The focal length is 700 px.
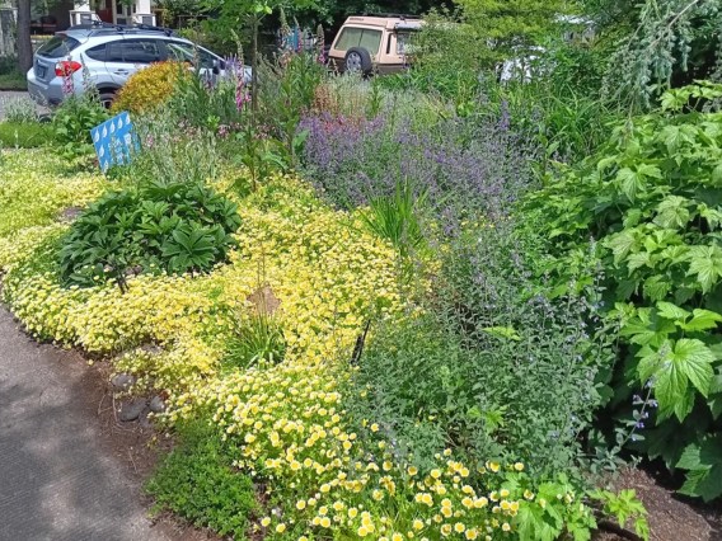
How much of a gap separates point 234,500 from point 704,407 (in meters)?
2.00

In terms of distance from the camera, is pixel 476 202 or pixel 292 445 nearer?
pixel 292 445

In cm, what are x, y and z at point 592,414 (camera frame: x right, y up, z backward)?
(105, -65, -315)

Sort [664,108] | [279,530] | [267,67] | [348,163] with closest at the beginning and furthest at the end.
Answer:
[279,530], [664,108], [348,163], [267,67]

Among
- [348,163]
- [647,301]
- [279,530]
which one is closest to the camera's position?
[279,530]

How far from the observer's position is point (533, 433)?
105 inches

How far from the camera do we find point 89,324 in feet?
13.6

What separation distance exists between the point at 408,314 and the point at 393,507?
1.23 m

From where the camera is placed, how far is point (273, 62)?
29.1 ft

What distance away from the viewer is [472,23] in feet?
49.3

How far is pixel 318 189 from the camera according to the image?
609 centimetres

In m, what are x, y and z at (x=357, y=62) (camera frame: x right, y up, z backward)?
(-0.07, 4.70, -15.74)

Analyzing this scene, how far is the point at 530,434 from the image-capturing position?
267 cm

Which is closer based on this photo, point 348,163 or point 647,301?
point 647,301

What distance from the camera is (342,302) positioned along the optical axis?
4.12 metres

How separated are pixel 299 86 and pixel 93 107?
307 centimetres

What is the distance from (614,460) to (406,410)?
0.88 m

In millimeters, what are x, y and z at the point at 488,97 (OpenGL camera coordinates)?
(1307, 1776, -7139)

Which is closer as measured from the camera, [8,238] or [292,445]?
[292,445]

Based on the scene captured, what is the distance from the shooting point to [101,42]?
1297 centimetres

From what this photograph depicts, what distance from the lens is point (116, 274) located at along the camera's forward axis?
15.2 ft

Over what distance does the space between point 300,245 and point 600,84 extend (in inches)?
147

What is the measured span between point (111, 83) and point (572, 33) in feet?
27.5
